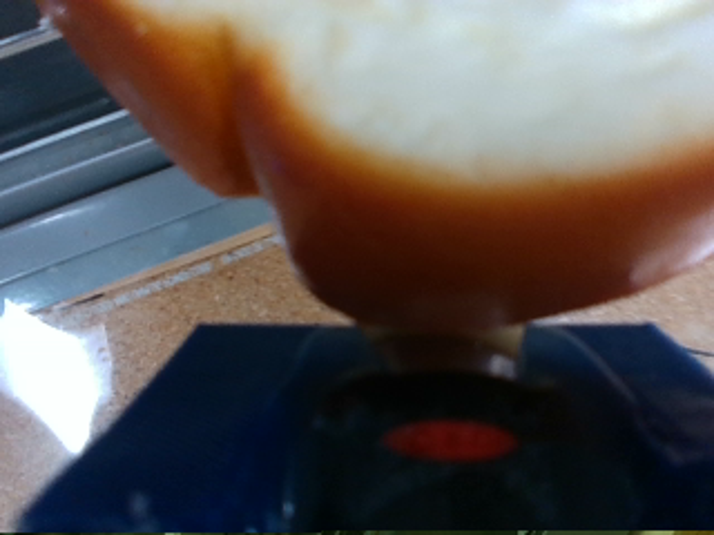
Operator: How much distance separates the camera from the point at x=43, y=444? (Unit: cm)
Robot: about 23.3 cm
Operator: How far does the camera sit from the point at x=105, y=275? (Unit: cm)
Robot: about 18.2 cm
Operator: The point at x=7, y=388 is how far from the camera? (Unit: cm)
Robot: about 23.7 cm
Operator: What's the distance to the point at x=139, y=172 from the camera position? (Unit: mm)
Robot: about 178 mm
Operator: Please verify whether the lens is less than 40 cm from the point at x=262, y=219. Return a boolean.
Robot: true
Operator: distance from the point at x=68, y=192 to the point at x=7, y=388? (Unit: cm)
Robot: about 9.9 cm
